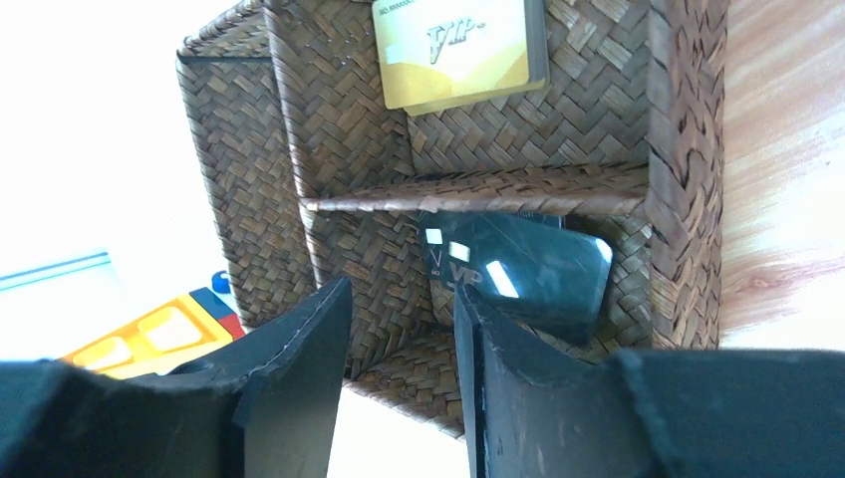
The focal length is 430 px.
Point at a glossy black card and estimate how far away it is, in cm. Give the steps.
Position in the image: (528, 270)
Endpoints: (422, 216), (602, 299)
Span in pixels = √((602 - 422)² + (299 - 216)²) = 198 px
Physical span ≈ 10.1 cm
Distance from the camera = focal length × physical span / span in pixels = 430 × 10.1 / 198 = 21.9 cm
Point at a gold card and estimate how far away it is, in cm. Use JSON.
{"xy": [459, 51], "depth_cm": 19.1}
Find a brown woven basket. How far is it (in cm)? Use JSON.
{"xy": [689, 149], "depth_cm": 10.4}
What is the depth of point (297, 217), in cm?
31.8
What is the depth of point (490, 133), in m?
0.211
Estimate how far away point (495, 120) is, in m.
0.207
